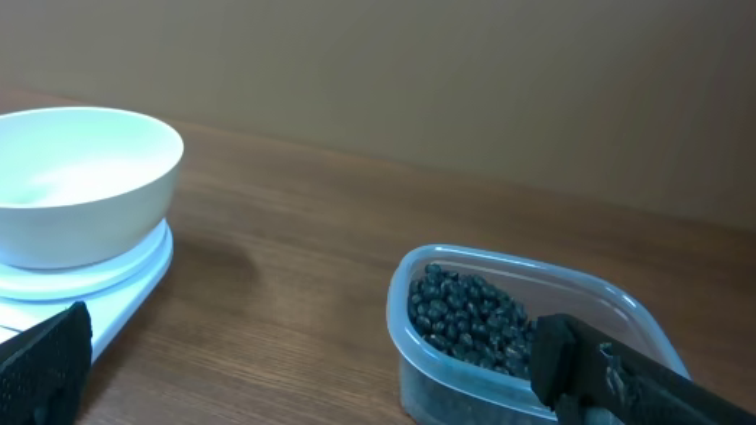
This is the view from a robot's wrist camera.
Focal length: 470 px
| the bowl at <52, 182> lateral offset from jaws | 23 centimeters to the left. |
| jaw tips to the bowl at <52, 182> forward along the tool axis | 28 centimeters. |
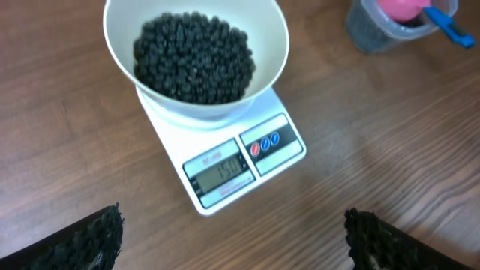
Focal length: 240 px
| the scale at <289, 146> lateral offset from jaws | 6 centimeters to the right. |
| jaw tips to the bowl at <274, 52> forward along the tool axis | 20 centimeters. |
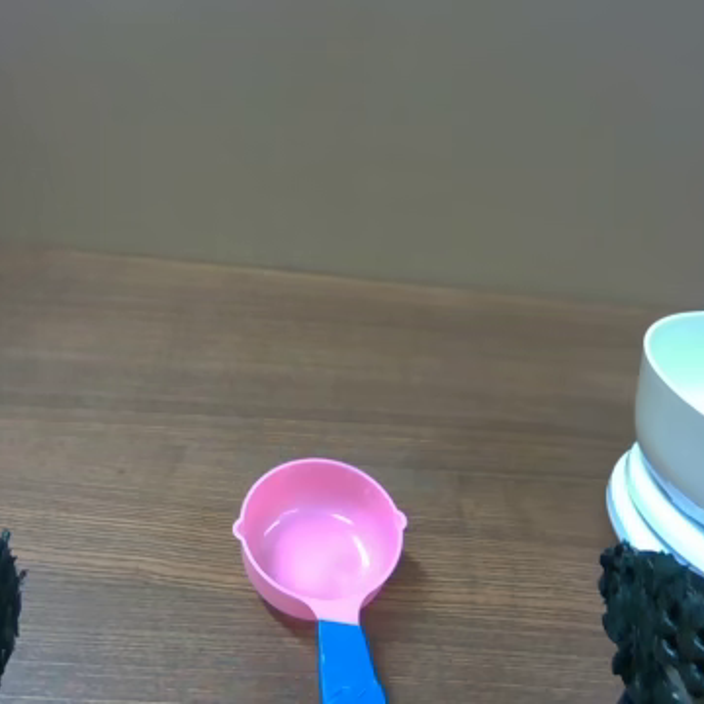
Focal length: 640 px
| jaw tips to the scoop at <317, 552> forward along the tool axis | 16 centimeters. |
